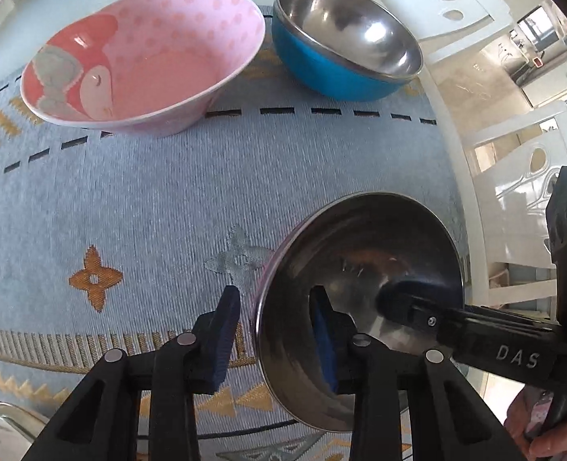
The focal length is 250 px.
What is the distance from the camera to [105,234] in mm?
131

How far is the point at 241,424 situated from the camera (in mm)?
135

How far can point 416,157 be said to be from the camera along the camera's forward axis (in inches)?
7.77

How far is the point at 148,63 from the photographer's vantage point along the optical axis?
0.145m

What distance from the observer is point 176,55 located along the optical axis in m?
0.151

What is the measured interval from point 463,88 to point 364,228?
0.535 m

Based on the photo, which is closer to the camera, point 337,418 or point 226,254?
point 337,418

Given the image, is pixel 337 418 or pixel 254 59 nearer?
pixel 337 418

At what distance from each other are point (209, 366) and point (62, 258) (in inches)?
5.53

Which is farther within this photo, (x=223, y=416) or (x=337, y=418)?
(x=223, y=416)

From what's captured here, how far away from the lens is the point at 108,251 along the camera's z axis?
13.0 centimetres

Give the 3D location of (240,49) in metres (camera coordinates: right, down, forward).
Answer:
(-0.025, -0.111, 0.122)

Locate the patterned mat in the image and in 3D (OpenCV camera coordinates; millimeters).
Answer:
(135, 210), at (-94, -13, 138)

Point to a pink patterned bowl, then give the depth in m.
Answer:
(147, 56), 0.141 m

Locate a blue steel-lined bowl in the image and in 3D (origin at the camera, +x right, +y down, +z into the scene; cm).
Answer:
(341,44), at (5.1, -15.7, 16.3)

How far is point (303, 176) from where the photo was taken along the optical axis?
0.168m

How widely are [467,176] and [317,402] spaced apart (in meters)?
0.265

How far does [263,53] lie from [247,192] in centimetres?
12.9

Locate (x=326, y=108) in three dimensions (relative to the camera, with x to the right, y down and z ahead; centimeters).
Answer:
(3.5, -9.7, 18.0)

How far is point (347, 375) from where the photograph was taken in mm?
66
